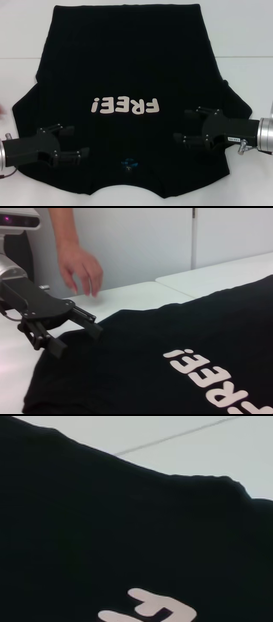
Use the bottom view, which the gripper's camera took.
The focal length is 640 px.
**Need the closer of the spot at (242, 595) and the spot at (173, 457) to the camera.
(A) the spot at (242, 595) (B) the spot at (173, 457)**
A

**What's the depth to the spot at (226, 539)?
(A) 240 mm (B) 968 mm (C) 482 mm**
C

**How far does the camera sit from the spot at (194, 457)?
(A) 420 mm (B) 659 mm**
B

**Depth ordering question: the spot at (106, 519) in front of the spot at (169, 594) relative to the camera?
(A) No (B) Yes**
A

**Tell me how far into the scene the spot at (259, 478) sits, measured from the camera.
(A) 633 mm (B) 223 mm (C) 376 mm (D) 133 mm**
A

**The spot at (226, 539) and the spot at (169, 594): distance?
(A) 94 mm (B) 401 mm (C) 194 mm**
A

